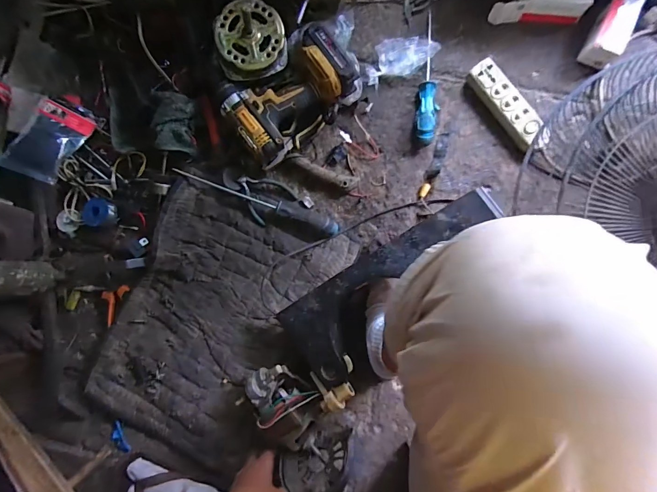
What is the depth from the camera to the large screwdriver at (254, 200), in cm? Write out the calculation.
Edges: (177, 169), (339, 232)
Physical span across the view ≈ 30.7 cm
Span in pixels = √((339 - 177)² + (232 - 169)²) = 174 px
Focal length ≈ 350 px
Depth = focal length × physical span / span in pixels = 350 × 30.7 / 174 = 61.8 cm
